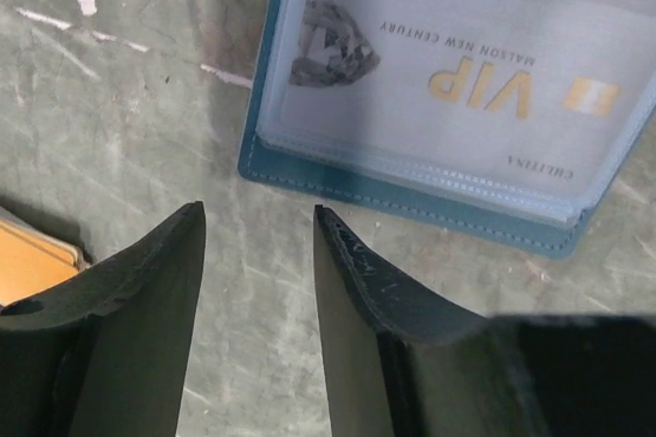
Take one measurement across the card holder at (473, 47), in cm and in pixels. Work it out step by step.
Physical size: about 9.9 cm
Edges: (267, 18), (650, 115)
Size in the image = sqrt((650 - 267)^2 + (115 - 18)^2) = 395 px
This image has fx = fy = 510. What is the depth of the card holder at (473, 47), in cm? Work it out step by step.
Distance = focal length * physical size / size in the image = 510 * 9.9 / 395 = 12.8 cm
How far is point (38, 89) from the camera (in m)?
0.162
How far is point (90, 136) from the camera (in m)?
0.167
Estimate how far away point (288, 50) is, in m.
0.132
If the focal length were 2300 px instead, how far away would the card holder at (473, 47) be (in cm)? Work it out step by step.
Distance = focal length * physical size / size in the image = 2300 * 9.9 / 395 = 57.6 cm
